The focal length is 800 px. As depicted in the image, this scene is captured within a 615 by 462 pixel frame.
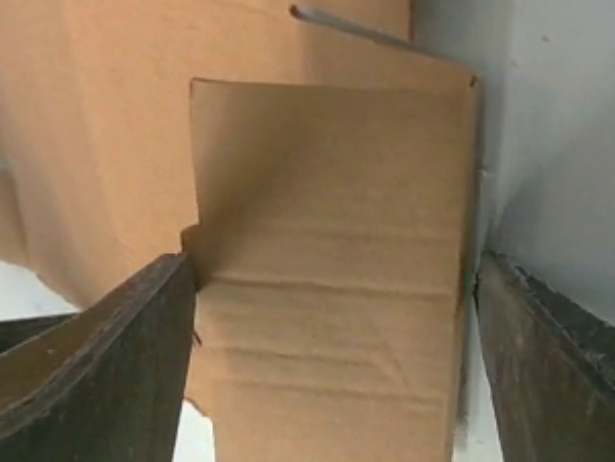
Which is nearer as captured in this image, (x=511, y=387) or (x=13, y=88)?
(x=511, y=387)

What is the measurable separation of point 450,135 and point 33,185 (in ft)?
0.692

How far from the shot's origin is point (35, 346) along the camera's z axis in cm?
10.3

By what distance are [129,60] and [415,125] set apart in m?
0.115

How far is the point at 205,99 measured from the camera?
148mm

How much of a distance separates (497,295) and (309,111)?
0.045 m

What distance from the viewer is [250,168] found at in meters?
0.148

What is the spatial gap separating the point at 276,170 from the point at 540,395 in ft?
0.205

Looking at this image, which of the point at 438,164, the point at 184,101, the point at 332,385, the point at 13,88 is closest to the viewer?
the point at 438,164

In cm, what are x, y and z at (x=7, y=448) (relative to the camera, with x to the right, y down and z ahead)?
(-2.5, 1.8, 7.1)

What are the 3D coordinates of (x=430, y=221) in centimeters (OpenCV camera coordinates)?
(2.2, -0.2, 14.4)

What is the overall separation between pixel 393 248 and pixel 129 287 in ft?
0.159

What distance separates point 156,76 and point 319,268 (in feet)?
0.306

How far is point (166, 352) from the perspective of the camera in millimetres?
129

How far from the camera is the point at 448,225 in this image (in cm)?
14.4

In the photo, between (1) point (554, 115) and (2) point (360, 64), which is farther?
(2) point (360, 64)

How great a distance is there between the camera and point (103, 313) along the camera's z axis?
0.114m

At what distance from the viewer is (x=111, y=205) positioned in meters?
0.266

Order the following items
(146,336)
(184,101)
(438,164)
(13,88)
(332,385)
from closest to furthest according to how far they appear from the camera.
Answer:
(146,336), (438,164), (332,385), (184,101), (13,88)

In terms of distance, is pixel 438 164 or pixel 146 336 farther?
pixel 438 164

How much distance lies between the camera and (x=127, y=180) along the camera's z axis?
25.2 cm

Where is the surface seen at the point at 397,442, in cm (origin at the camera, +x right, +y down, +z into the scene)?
(1.9, 4.2, 16.6)

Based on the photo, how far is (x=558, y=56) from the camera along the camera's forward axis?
12.8 cm
